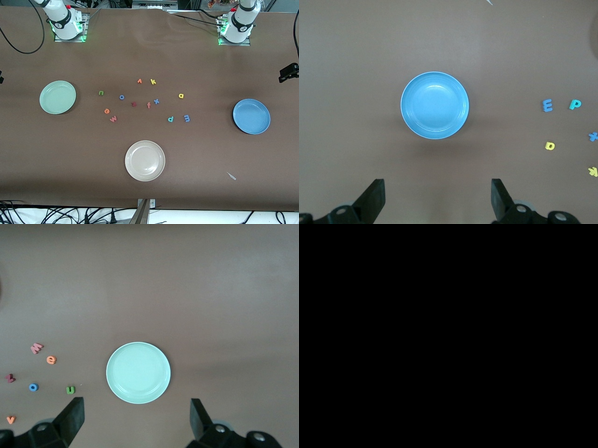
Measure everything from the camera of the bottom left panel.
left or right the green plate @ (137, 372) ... left
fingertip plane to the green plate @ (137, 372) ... 402 millimeters
